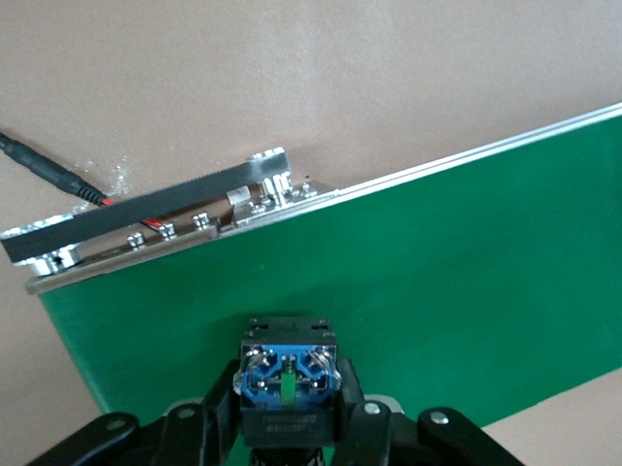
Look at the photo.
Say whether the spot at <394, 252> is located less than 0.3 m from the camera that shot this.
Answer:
yes
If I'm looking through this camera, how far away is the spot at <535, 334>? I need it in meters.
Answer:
about 0.201 m
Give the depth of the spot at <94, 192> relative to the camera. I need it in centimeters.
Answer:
about 20.2 cm
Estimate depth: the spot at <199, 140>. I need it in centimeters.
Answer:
about 21.3 cm
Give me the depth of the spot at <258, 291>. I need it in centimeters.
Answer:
about 16.8 cm
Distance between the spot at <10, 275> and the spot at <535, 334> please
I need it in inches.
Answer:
about 11.5 in
